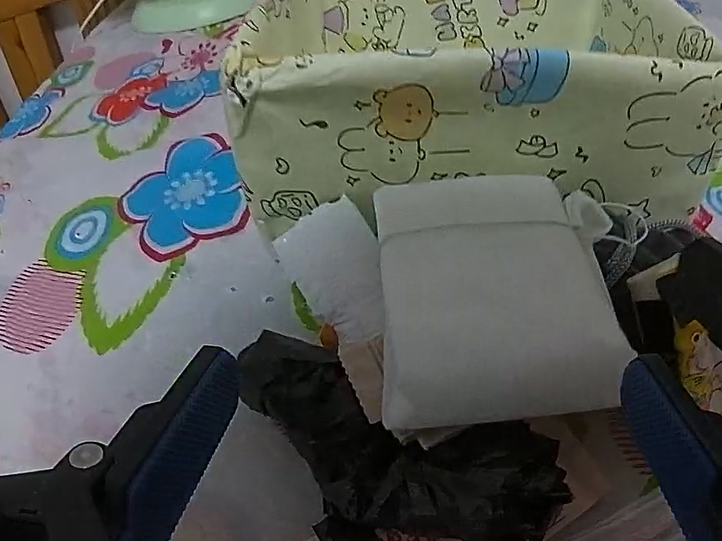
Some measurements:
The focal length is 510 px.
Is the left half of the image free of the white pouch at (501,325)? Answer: yes
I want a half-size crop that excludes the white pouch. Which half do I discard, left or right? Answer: right
